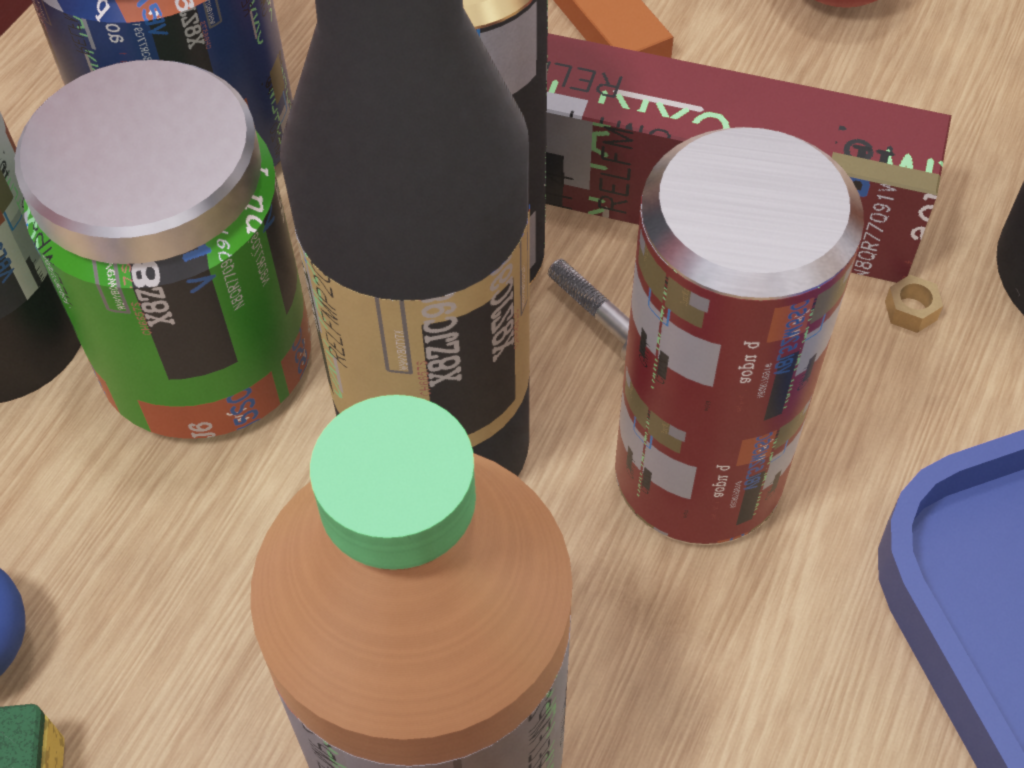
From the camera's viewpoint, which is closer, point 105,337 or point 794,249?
point 794,249

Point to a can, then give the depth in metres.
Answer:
(729,326), 0.333 metres

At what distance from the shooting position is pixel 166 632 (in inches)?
16.49

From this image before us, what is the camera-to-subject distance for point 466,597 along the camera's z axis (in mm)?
272

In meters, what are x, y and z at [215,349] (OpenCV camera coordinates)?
(-0.087, -0.010, 0.413)

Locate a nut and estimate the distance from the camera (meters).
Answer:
[918, 293], 0.479 meters

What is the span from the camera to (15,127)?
1.744 ft

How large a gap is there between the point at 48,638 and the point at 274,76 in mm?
202

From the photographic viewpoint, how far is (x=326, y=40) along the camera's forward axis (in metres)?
0.300

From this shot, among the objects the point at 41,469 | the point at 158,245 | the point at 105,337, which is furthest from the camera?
the point at 41,469

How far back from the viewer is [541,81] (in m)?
0.411

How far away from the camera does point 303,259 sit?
1.170 feet

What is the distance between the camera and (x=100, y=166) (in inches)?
14.94

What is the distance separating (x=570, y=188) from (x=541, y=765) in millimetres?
225

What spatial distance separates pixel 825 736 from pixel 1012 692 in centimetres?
5.6

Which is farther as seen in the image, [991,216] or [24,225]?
[991,216]

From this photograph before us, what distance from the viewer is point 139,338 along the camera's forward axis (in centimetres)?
40.2

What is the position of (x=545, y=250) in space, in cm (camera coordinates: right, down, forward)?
(1.2, -4.7, 49.6)

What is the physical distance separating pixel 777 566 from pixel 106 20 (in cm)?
26.4
